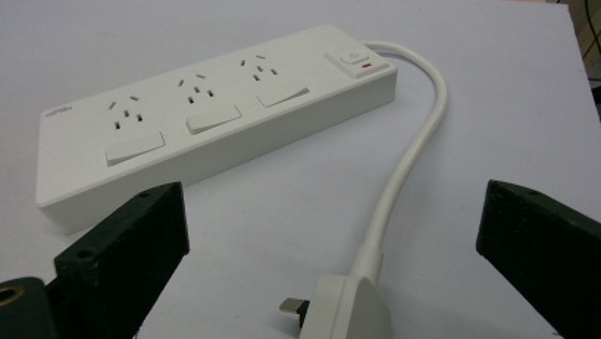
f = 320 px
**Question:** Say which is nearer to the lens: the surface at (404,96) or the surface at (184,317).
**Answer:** The surface at (184,317).

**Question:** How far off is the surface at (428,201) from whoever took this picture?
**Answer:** 6.4 inches.

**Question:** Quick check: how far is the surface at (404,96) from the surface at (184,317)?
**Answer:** 7.5 inches.

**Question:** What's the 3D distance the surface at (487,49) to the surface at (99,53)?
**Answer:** 13.6 inches.

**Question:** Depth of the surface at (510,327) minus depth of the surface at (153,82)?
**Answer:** -3.6 inches.

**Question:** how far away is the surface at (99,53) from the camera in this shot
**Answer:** 11.8 inches.

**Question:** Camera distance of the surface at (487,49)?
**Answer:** 10.3 inches.

